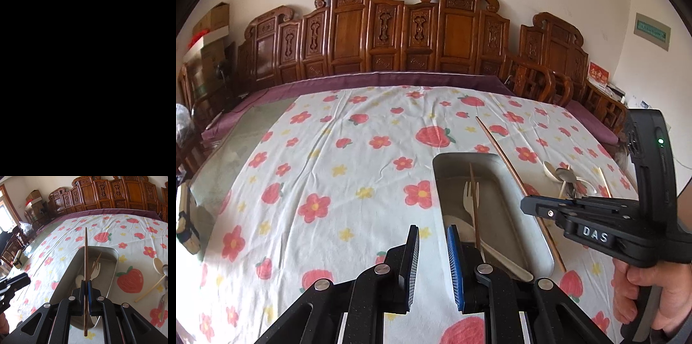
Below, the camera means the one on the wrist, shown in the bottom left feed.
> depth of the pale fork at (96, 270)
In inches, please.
around 9.0 inches
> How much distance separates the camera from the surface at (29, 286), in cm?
around 29.2 centimeters
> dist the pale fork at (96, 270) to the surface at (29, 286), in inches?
around 12.1 inches
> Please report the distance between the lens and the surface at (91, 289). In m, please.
around 0.096 meters
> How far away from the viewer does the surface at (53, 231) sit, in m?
around 0.616 meters
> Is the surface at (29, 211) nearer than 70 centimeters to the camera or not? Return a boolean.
false
